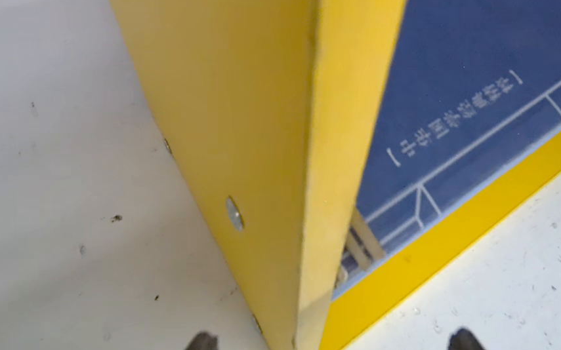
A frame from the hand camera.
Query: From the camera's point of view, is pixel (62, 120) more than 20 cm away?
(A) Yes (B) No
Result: (A) Yes
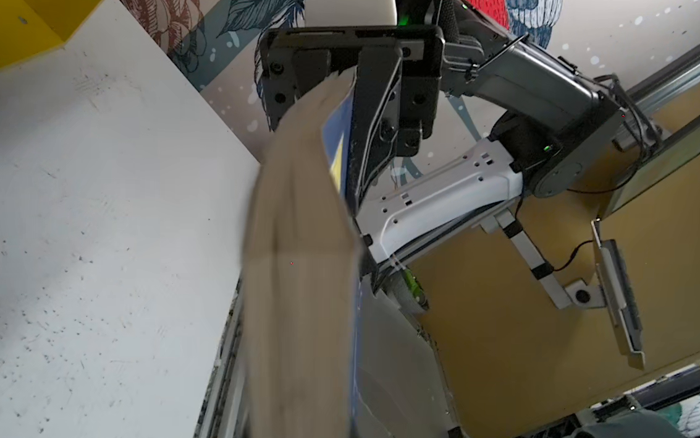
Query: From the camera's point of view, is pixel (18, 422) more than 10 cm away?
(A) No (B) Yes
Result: (B) Yes
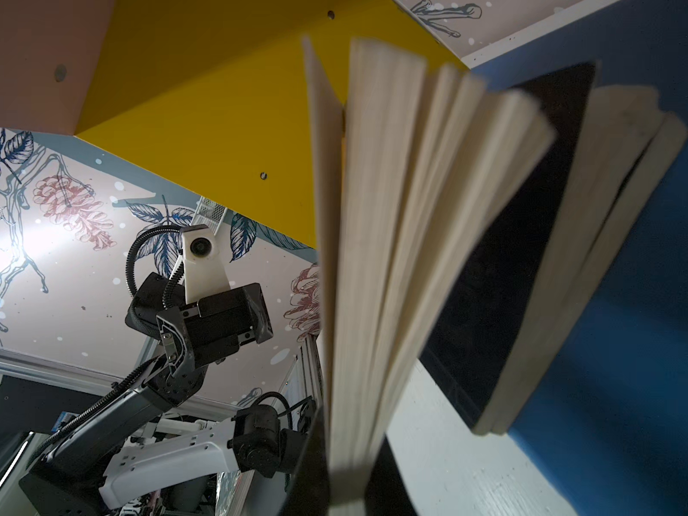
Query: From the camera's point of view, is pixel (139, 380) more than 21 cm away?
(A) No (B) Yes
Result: (B) Yes
